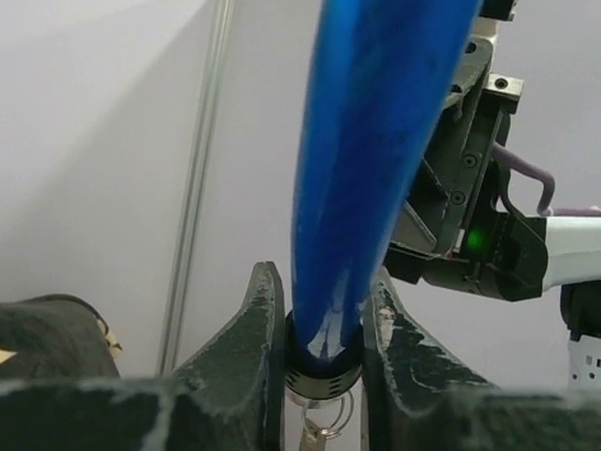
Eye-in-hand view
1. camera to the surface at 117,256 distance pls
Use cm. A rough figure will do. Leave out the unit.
101
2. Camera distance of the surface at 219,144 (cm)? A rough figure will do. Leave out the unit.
114
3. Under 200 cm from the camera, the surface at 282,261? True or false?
true
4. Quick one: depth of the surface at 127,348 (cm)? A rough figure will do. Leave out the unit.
105
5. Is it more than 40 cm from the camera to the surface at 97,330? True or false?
true
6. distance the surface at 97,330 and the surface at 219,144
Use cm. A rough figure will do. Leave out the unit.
47
